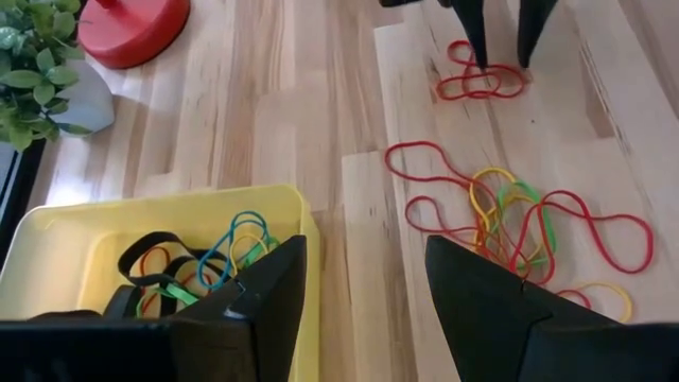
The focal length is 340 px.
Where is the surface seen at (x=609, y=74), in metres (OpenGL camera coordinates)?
(0.224, 0.100, -0.285)

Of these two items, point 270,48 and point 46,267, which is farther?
point 270,48

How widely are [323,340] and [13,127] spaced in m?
0.327

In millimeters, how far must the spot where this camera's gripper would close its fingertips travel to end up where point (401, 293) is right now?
164

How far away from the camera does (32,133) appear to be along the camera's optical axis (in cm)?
30.8

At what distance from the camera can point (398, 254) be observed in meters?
0.272

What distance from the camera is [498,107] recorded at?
29.8cm

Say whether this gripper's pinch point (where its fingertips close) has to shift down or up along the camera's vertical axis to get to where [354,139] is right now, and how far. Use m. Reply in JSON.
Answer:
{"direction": "up", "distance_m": 0.069}

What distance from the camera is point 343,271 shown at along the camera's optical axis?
277 millimetres

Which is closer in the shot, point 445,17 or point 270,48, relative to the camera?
point 445,17

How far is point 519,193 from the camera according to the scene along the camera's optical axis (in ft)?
0.875

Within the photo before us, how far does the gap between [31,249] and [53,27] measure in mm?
200

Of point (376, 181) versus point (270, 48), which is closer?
point (376, 181)

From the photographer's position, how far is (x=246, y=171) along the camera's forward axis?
1.096 ft

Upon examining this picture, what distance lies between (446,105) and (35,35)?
14.54 inches

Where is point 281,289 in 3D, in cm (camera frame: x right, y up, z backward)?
(-1.3, -2.0, -7.4)

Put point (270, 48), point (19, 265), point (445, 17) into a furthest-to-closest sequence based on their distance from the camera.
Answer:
point (270, 48) > point (445, 17) > point (19, 265)

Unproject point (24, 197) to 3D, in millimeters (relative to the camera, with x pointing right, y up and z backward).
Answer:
(-358, -4, -383)

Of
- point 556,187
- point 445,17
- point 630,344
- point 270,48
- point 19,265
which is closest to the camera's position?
point 630,344

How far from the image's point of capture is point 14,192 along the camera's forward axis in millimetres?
378

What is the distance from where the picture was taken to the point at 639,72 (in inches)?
11.03

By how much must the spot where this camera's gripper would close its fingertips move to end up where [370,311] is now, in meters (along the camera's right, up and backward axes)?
(0.012, -0.070, -0.151)

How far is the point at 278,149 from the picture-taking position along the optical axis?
335 millimetres

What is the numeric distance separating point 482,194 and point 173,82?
0.361m

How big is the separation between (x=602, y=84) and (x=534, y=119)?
0.206 feet

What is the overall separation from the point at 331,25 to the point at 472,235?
26.9 cm

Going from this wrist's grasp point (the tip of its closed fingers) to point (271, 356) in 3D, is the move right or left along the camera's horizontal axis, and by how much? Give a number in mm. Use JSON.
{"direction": "left", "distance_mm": 24}
